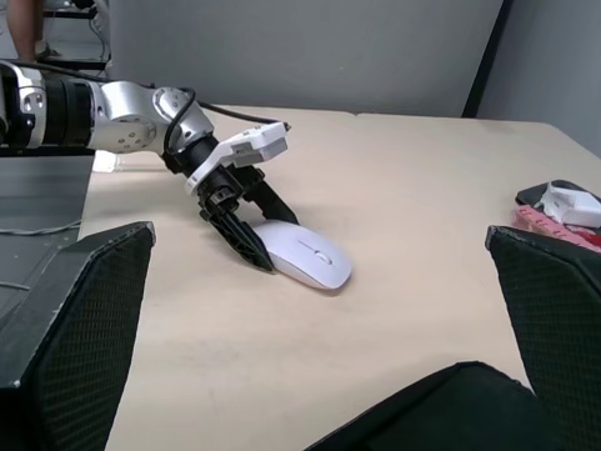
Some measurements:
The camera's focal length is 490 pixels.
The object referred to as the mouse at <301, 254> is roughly 9.9 cm long.
